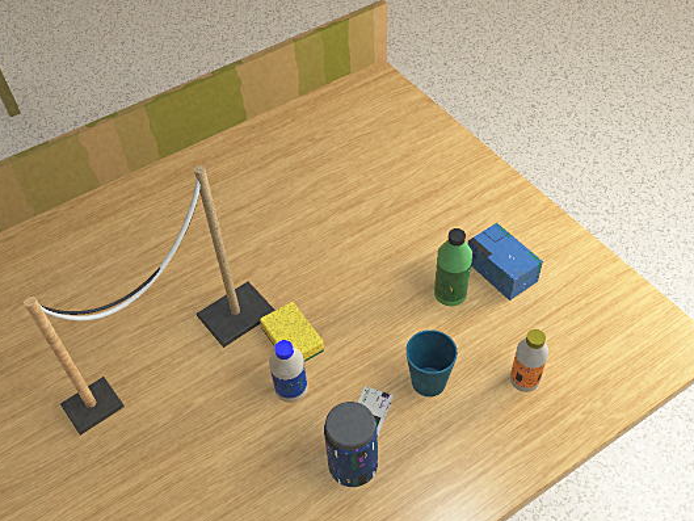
**How far into the scene is the box near x=504, y=261, counting from the camera? In meters, please.**
1.45m from the camera.

**If I'm looking through this camera, how far away is the bottle near x=287, y=372? In meters, please.**
Roughly 1.28m.

**Quick one: depth of the sponge near x=293, y=330? In meters, please.**
Looks like 1.41m.

**Check: the point at x=303, y=389 nearer than 0.6m to camera? Write 1 for yes and 0 for no.**
0

